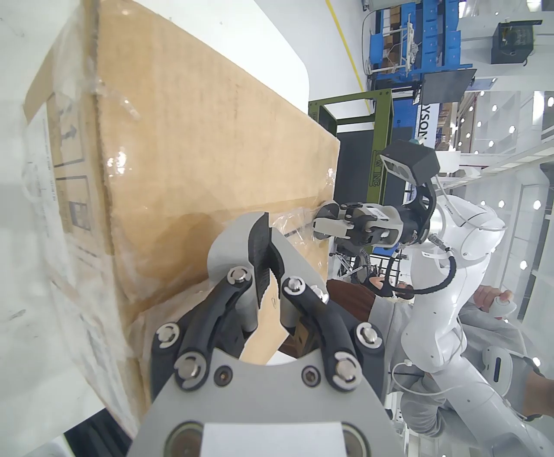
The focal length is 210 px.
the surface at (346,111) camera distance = 109.5 inches.
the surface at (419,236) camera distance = 11.2 inches.
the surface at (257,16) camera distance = 13.7 inches.
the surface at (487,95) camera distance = 161.1 inches.
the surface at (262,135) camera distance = 5.8 inches.
